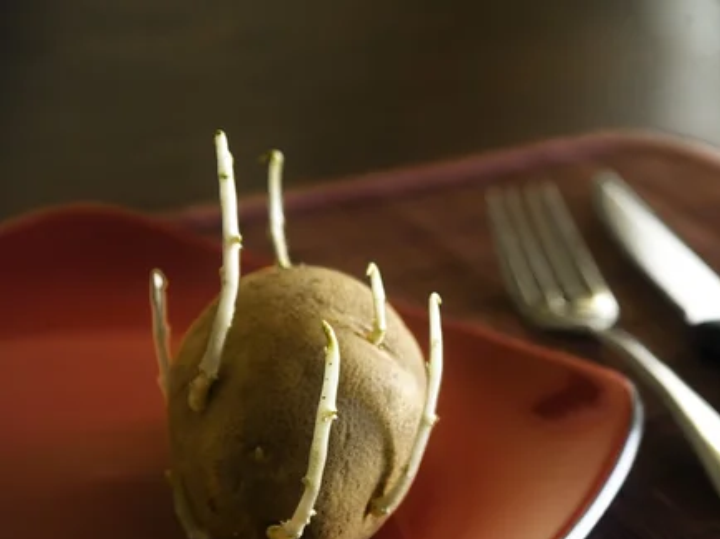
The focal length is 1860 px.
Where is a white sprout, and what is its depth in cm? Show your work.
Location: (224, 276)
Endpoints: (201, 408), (224, 136)
Span in pixels = sqrt((224 - 201)^2 + (408 - 136)^2) = 273 px
Real span ≈ 7.7 cm
Depth = focal length * real span / span in pixels = 1860 * 7.7 / 273 = 52.5 cm
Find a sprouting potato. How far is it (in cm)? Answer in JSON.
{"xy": [291, 403], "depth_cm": 52.5}
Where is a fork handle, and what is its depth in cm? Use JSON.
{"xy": [705, 433], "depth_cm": 63.2}
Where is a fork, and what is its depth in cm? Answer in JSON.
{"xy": [593, 312], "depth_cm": 70.0}
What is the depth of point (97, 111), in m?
0.88
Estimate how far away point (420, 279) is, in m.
0.73
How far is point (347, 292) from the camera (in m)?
0.55
